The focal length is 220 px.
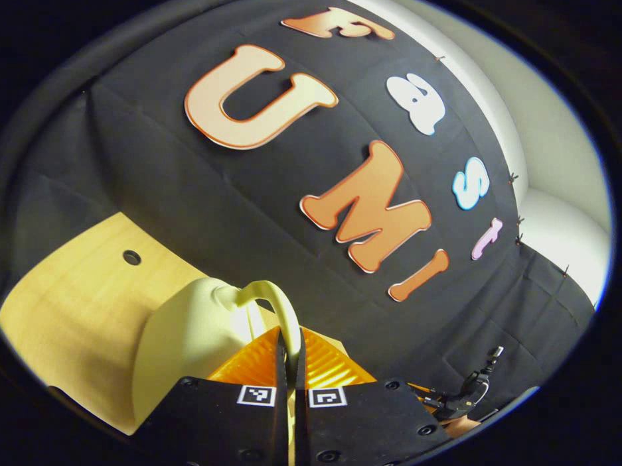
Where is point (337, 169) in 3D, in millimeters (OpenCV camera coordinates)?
(76, -200, 562)

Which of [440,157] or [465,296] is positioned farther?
[465,296]

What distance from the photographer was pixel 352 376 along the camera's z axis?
0.258 feet

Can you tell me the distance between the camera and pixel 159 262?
553 mm

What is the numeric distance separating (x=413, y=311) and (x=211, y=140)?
0.996 m

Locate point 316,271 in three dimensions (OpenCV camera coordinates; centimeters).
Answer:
(2.1, 14.8, 71.0)

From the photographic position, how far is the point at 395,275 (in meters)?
0.774

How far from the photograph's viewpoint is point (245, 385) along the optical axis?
2.45 inches

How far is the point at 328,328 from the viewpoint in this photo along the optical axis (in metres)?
0.866

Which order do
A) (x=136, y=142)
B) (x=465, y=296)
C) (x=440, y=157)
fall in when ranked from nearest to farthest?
(x=136, y=142), (x=440, y=157), (x=465, y=296)

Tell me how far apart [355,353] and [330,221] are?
0.722 meters

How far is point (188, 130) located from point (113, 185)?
342 mm

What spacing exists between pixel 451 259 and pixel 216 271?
922 mm

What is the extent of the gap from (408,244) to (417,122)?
473 mm

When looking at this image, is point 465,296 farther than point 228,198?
Yes

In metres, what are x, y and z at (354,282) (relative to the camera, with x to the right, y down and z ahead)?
(0.166, 0.210, 0.763)

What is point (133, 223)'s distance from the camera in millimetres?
571

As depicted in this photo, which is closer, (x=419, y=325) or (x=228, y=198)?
(x=228, y=198)

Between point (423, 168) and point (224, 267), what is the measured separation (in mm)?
751

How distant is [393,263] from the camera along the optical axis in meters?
0.743

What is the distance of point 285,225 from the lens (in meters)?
0.618

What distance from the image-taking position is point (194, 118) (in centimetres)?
42.2

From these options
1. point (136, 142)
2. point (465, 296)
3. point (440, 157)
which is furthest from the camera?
point (465, 296)
